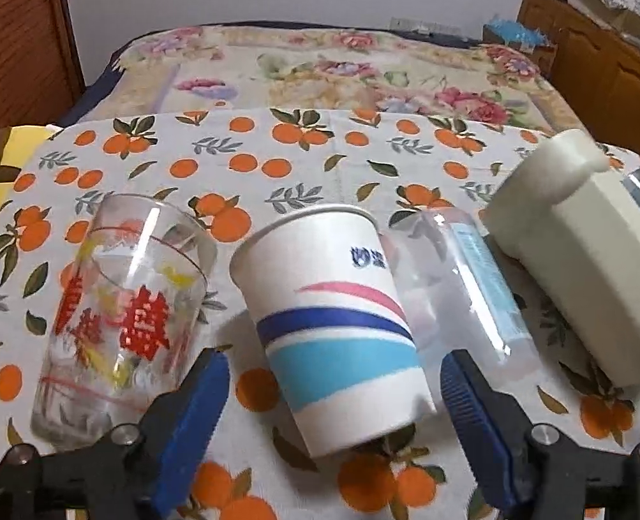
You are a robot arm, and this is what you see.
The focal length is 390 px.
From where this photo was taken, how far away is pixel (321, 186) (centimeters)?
Close to 26 centimeters.

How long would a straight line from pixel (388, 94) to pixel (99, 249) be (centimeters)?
Around 88 centimeters, point to point.

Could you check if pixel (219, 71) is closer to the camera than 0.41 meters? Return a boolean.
false

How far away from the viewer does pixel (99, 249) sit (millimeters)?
Around 137 millimeters.

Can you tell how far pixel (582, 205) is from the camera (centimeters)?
Depth: 16 centimeters.

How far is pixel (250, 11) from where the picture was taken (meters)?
The depth is 1.67 meters.

